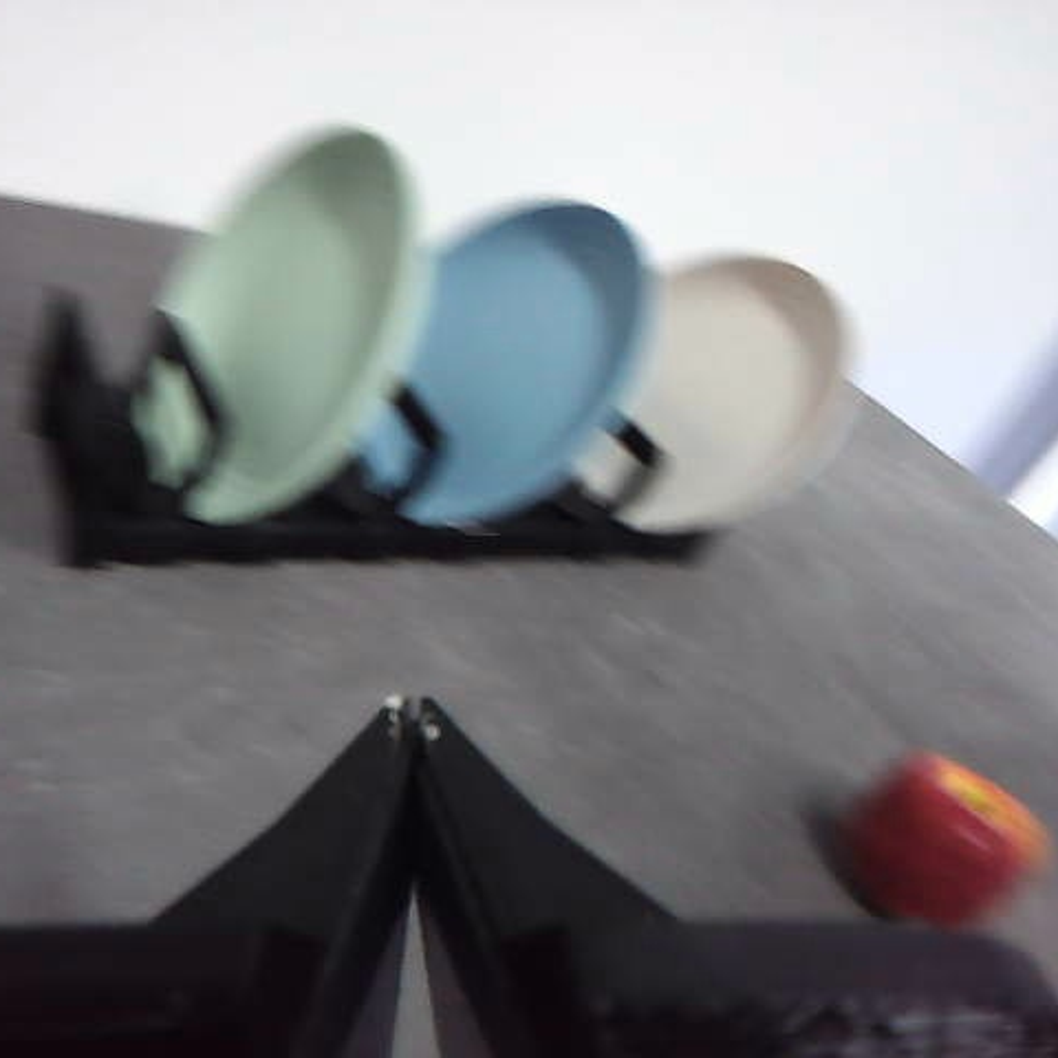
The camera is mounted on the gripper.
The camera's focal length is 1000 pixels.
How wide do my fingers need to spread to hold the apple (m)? About 0.075m
